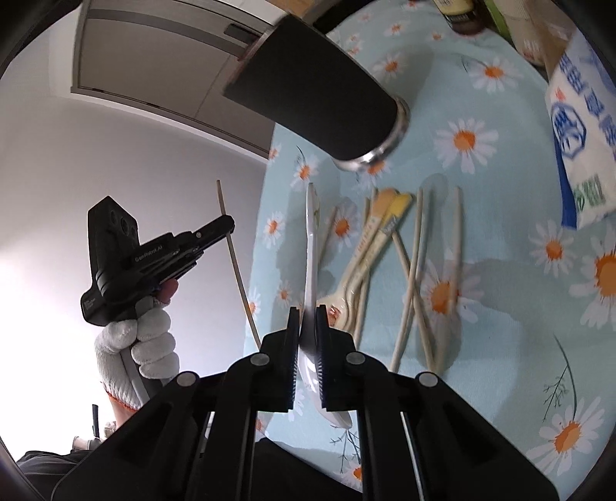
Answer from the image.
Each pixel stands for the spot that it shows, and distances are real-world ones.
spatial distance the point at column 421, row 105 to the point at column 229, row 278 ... 1.461m
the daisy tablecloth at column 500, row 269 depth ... 0.119m
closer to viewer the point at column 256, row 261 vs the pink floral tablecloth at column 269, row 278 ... no pink floral tablecloth in view
